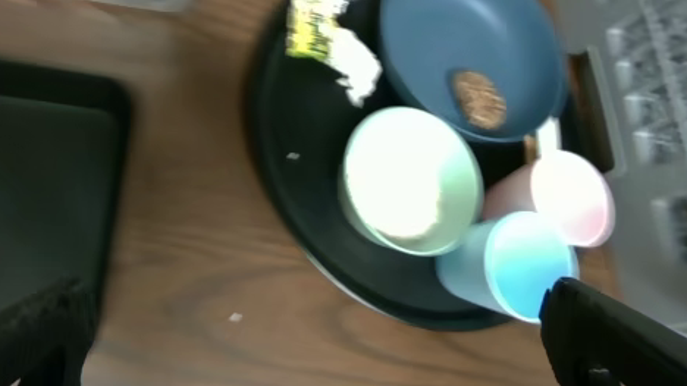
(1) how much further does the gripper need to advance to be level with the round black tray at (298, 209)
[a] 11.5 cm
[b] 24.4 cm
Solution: [b]
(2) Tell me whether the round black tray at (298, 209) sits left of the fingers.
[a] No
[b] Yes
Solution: [b]
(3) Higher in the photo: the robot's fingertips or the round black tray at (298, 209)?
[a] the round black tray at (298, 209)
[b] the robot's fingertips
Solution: [a]
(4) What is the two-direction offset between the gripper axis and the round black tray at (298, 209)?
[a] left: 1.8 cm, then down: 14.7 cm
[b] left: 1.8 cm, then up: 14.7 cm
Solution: [a]
